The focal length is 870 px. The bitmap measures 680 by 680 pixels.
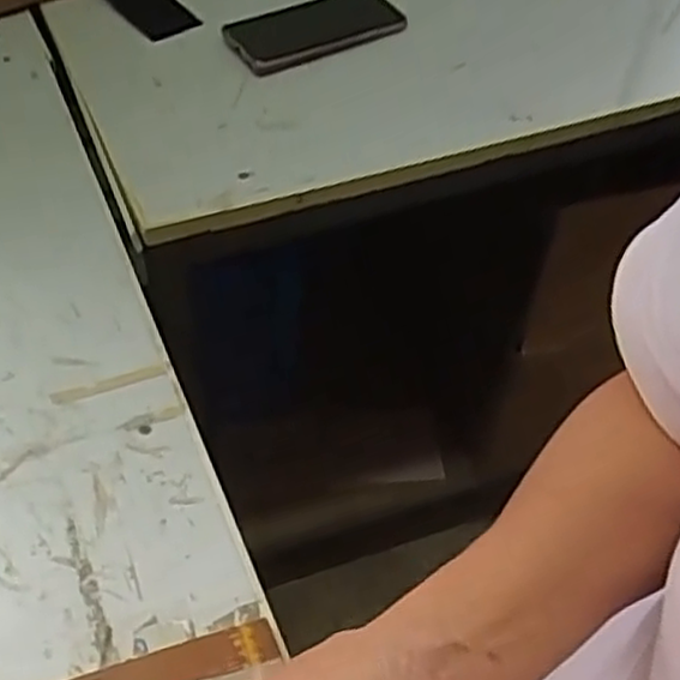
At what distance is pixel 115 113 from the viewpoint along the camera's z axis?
2.470 ft

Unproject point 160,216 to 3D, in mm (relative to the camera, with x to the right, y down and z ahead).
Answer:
(-139, -93, 684)

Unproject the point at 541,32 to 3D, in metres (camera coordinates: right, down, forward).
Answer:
(0.188, -0.285, 0.890)

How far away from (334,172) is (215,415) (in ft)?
1.62

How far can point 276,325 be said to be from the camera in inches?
43.13

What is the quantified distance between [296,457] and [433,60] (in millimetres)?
574

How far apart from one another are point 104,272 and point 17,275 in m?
0.06

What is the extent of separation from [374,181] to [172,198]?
0.17 meters

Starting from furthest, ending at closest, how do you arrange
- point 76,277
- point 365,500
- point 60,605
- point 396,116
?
point 365,500 → point 396,116 → point 76,277 → point 60,605

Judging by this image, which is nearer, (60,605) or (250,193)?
(60,605)

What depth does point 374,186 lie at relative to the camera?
2.443 feet

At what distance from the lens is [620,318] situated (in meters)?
0.37

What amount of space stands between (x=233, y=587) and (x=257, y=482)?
736 millimetres

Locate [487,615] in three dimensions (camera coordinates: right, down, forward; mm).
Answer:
(50, 94, 292)

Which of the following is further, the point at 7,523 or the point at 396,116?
the point at 396,116

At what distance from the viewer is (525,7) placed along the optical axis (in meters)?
0.91

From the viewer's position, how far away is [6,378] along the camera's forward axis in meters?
0.57

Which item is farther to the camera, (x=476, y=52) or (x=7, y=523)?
(x=476, y=52)

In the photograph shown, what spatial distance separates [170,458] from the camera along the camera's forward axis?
53.5 centimetres

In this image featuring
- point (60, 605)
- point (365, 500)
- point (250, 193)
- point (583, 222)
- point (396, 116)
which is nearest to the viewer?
point (60, 605)

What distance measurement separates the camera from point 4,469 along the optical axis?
52.6 cm

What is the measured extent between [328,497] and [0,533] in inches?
30.54

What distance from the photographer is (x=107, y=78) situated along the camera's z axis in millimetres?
792
